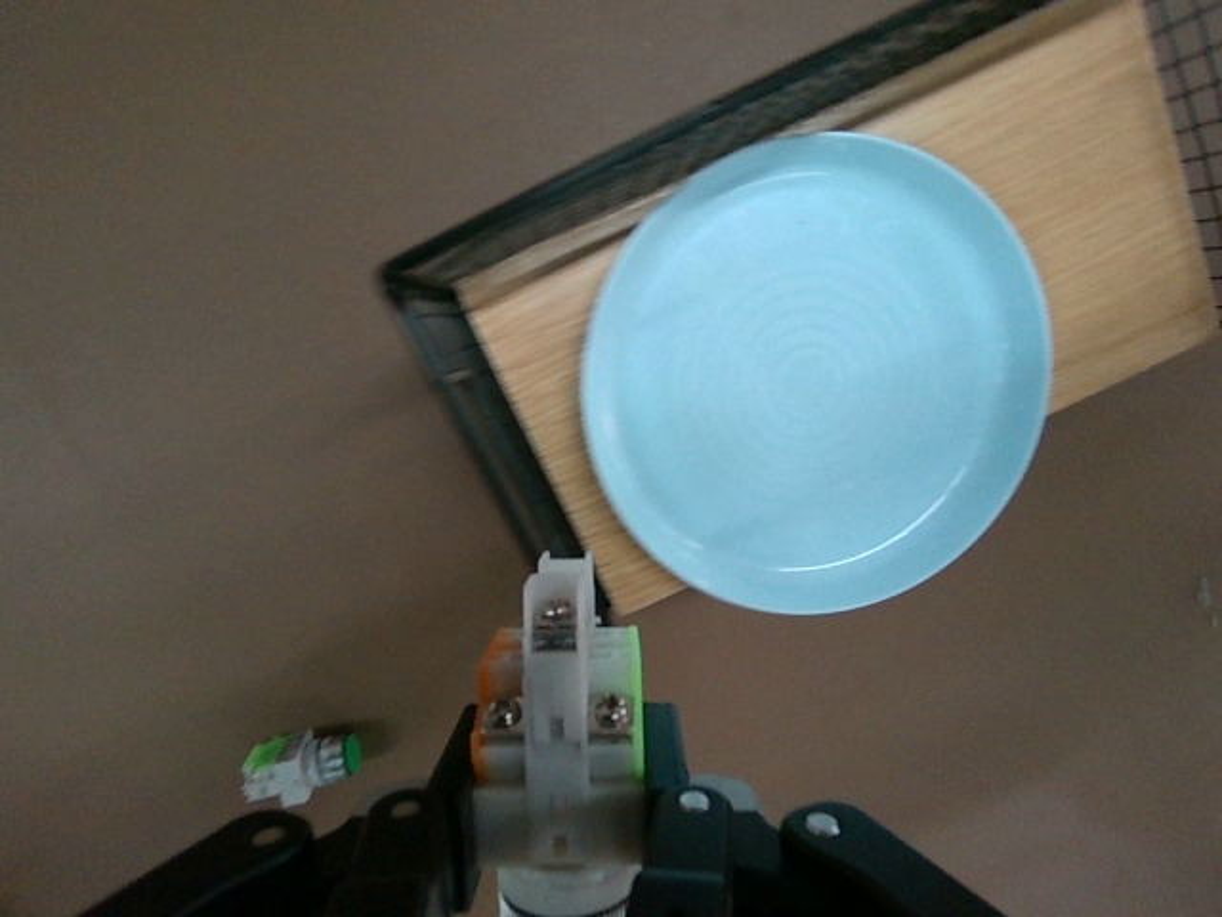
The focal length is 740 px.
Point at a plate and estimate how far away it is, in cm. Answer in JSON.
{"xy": [816, 362], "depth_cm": 29.5}
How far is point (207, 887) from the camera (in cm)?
9.7
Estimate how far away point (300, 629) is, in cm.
46.8
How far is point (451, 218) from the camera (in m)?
0.424
